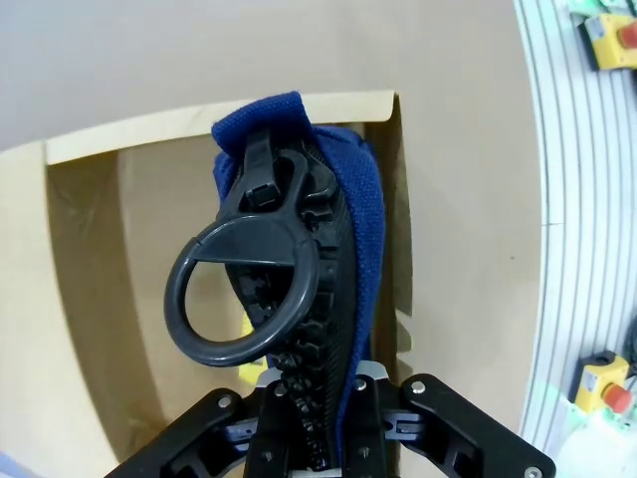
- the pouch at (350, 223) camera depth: 0.09 m
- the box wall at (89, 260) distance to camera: 0.19 m
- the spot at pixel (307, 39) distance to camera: 0.22 m
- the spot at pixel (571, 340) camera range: 0.42 m
